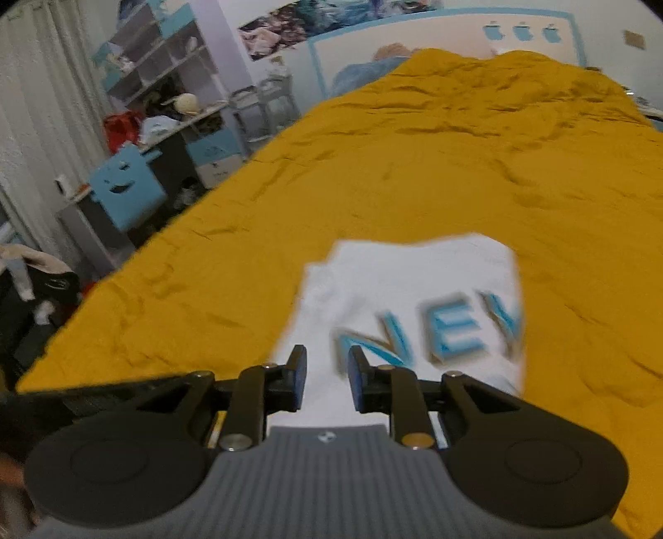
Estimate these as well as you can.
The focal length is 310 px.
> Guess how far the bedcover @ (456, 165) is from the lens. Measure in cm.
~57.1 centimeters
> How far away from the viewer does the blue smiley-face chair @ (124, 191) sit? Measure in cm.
~150.8 centimeters
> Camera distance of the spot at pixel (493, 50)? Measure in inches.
~42.4 inches
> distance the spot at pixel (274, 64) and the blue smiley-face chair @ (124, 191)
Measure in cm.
~123.5 centimeters
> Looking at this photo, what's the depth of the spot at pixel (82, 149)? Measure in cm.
~179.7 centimeters
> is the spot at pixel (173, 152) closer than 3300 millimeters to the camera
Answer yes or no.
yes
